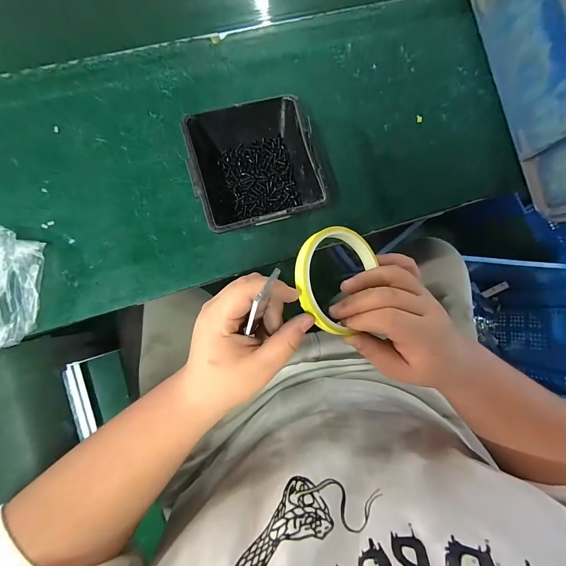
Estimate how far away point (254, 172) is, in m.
0.266
